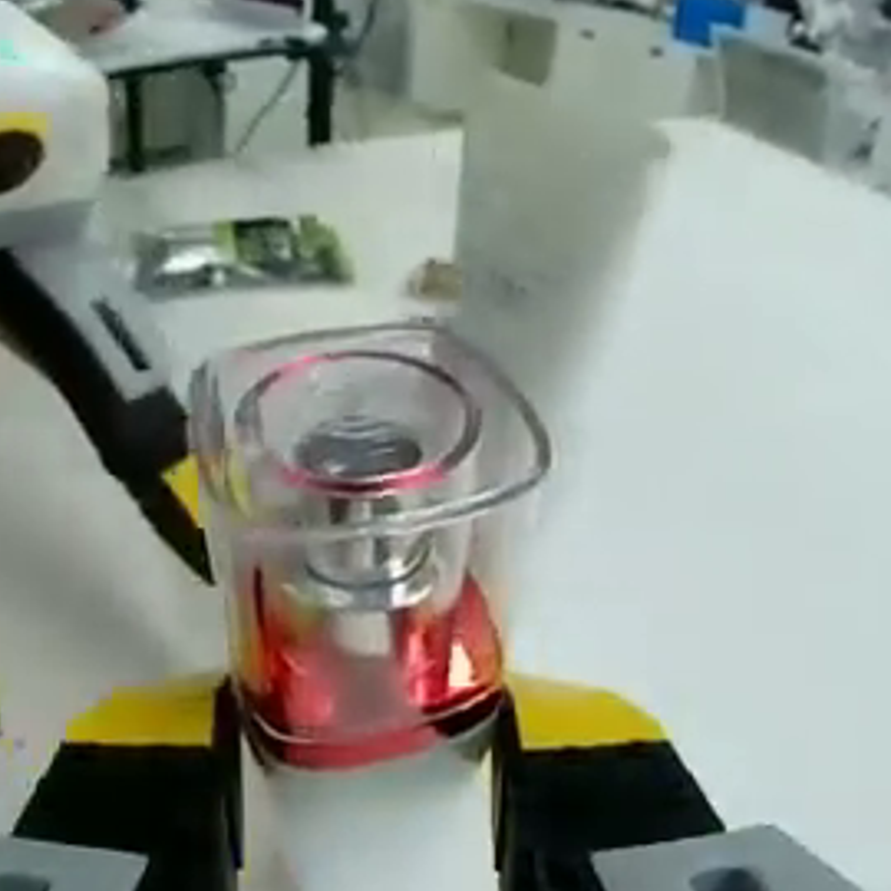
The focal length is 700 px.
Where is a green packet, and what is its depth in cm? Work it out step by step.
Position in the image: (268, 252)
Opposite edges: (138, 262), (345, 246)
Apparent size = √((345 - 138)² + (262 - 246)²) = 208 px
Actual size ≈ 15.5 cm
Distance = focal length × actual size / apparent size = 700 × 15.5 / 208 = 52.2 cm
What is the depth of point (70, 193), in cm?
17.6
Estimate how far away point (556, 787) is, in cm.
7.3
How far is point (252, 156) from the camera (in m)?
0.722
